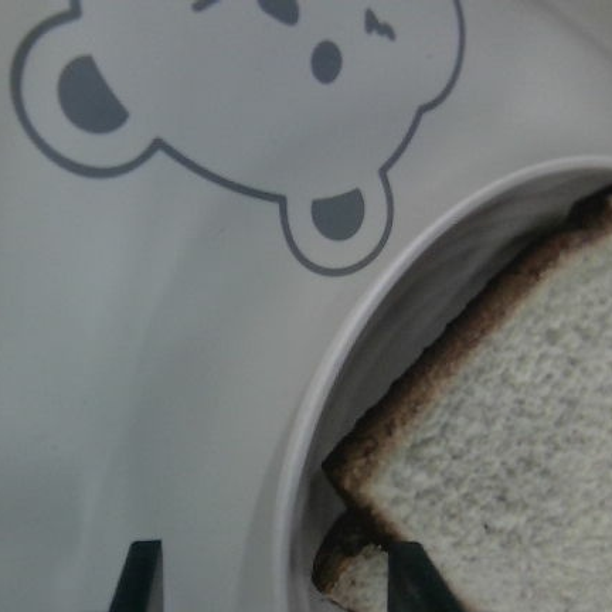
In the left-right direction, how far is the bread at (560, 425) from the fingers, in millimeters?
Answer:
72 right
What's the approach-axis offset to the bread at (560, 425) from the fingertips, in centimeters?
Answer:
0.9
